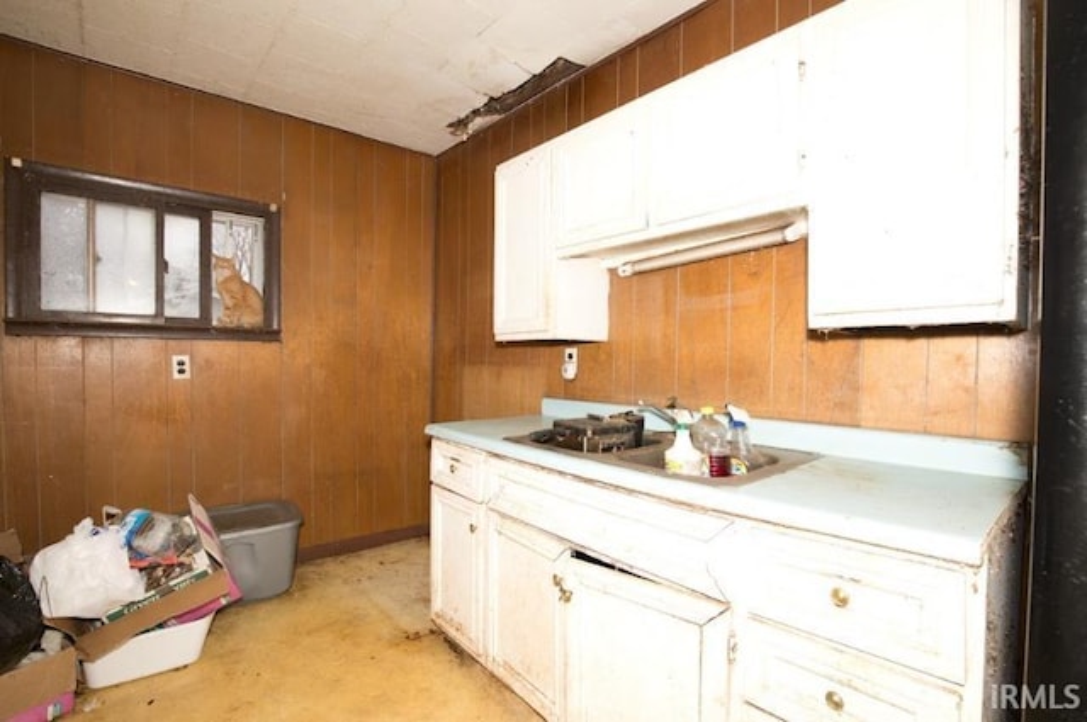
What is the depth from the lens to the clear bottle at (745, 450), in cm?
154.4
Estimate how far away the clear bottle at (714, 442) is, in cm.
159.4
